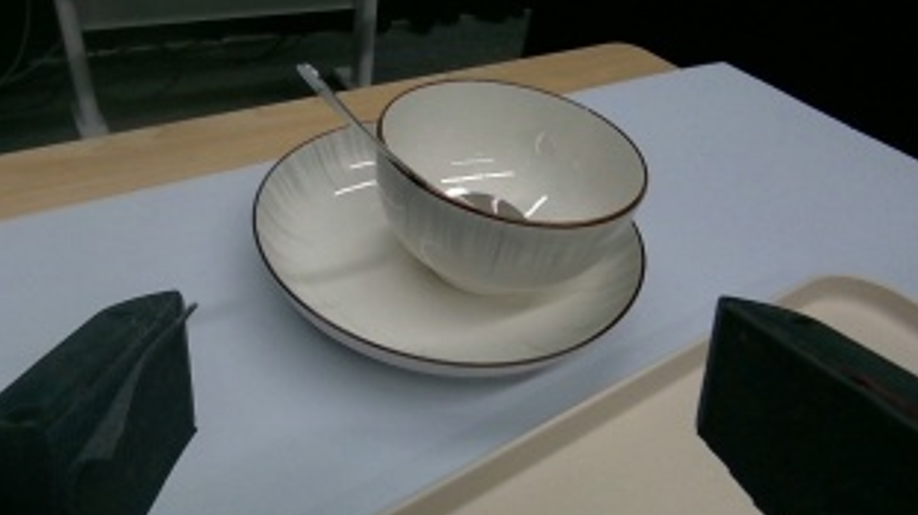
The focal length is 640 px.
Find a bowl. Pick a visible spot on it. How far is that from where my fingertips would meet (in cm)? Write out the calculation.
Where the fingertips would meet: pixel (437, 340), depth ≈ 11.4 cm
Bowl: pixel (510, 178), depth ≈ 31.7 cm
Forward = object depth - fingertip depth = 31.7 - 11.4 = 20.3 cm
Right of the fingertips ≈ 5.4 cm
Down from the fingertips ≈ -6.7 cm
Total distance = sqrt(forward^2 + right^2 + down^2) = sqrt(20.3^2 + 5.4^2 + (-6.7)^2) = 22.0 cm
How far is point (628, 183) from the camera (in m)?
0.275
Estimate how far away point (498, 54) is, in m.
2.201
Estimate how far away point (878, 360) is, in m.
0.077
